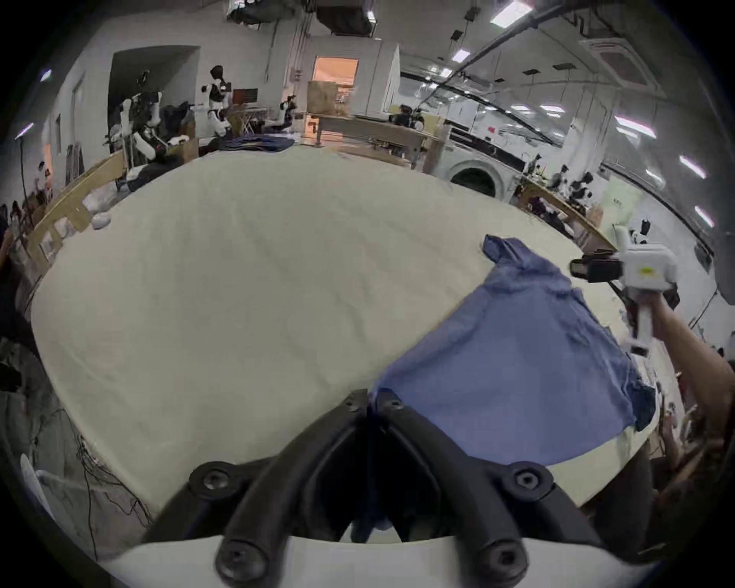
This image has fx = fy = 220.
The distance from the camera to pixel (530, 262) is 36.3 centimeters.
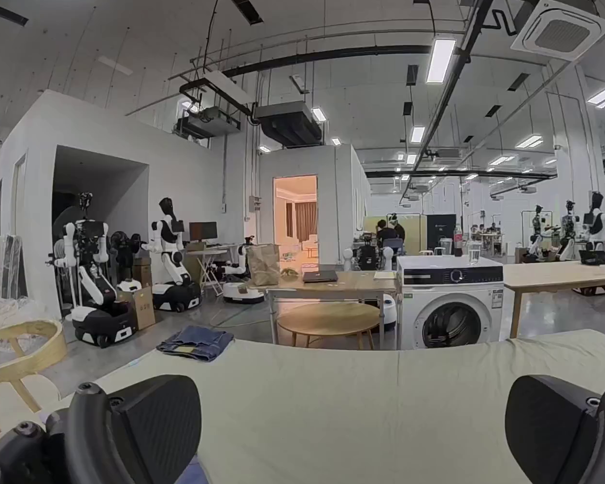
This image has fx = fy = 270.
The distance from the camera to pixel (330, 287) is 158.4 centimeters.
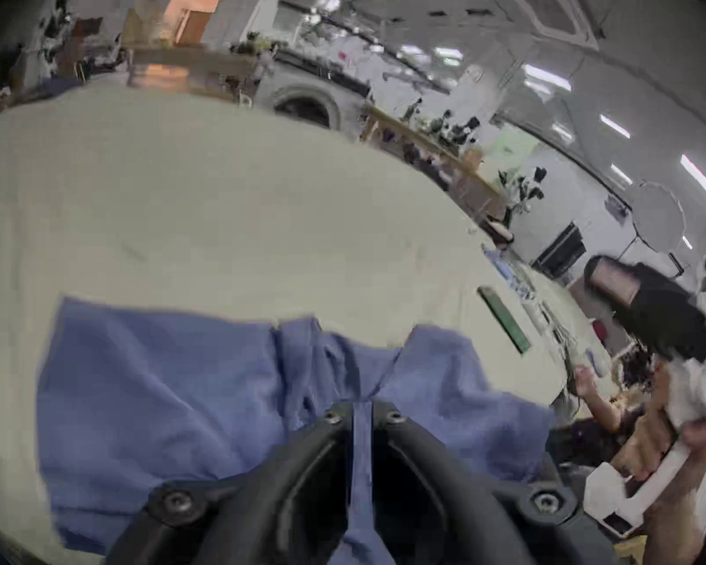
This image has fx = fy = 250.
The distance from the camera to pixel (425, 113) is 562.2 centimeters.
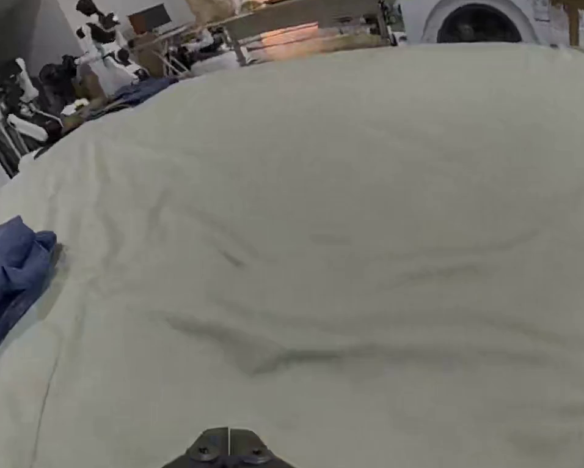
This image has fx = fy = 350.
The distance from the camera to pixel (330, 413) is 16.4 centimeters.
